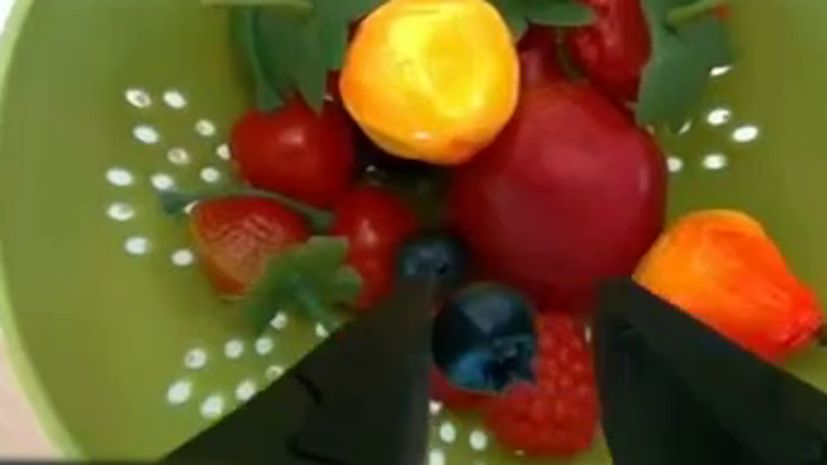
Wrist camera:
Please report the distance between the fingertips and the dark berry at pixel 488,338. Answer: It's 13 mm.
